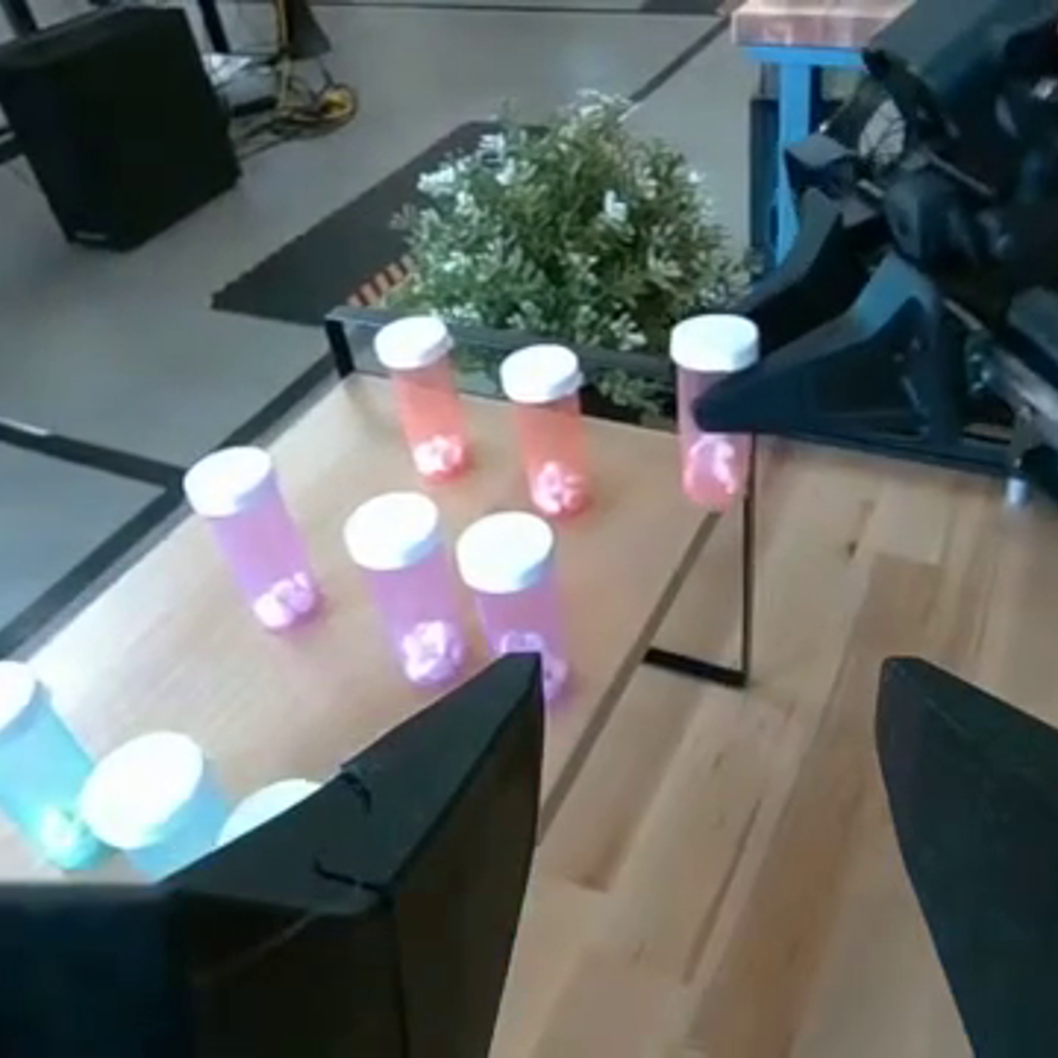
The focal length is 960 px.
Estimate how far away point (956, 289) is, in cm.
27.4
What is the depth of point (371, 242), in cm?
285.7
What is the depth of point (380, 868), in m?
0.060
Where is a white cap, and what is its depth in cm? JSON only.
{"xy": [506, 545], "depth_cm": 26.6}
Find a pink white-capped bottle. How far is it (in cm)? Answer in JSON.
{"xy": [539, 371], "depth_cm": 33.2}
